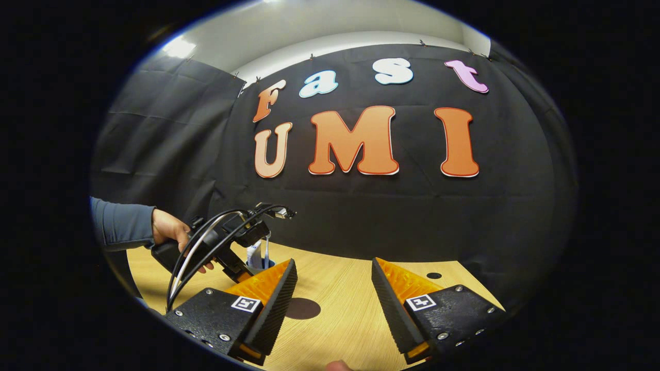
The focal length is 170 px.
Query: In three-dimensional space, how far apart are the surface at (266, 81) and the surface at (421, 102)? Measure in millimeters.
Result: About 1024 mm
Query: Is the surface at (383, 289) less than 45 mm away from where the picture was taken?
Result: No
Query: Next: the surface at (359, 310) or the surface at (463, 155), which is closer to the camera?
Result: The surface at (359, 310)
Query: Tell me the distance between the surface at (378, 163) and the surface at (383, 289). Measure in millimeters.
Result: About 501 mm
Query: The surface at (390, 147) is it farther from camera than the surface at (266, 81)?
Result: No
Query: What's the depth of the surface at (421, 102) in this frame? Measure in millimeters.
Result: About 465 mm
